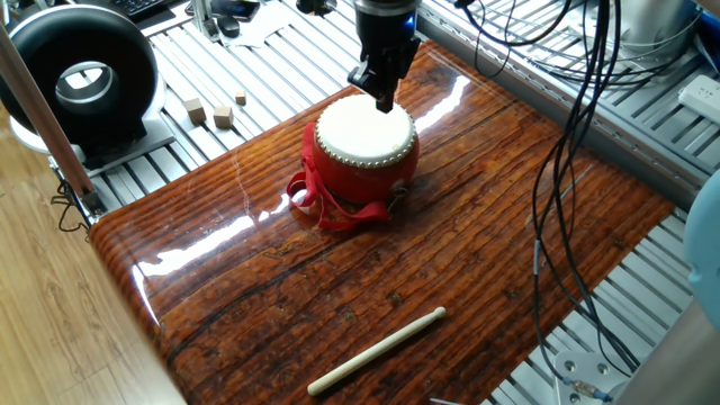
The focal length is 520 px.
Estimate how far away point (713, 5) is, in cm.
35.3
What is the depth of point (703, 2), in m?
0.363
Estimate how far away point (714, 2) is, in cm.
35.0
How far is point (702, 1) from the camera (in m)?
0.362
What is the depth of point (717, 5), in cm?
35.0
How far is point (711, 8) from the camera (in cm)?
36.0
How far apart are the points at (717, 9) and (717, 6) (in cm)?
0.4
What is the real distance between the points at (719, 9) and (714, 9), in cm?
0.5
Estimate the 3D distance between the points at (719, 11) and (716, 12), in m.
0.006
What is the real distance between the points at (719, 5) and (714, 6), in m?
0.006
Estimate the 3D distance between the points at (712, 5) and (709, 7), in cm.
0.7
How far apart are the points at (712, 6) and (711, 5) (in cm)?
0.1
